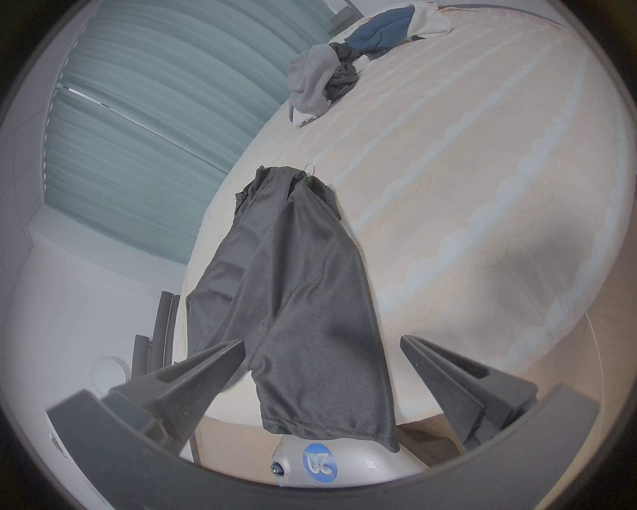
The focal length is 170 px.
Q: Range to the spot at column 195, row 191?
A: 148.4 centimetres
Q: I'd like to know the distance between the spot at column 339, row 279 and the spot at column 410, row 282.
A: 5.7 centimetres
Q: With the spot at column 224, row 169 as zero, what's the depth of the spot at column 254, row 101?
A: -36.1 centimetres
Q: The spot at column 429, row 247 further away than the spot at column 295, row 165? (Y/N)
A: N
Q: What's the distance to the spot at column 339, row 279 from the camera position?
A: 14.3 centimetres
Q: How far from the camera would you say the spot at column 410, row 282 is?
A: 11.0 centimetres
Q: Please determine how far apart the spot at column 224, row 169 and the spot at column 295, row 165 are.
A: 154.1 centimetres
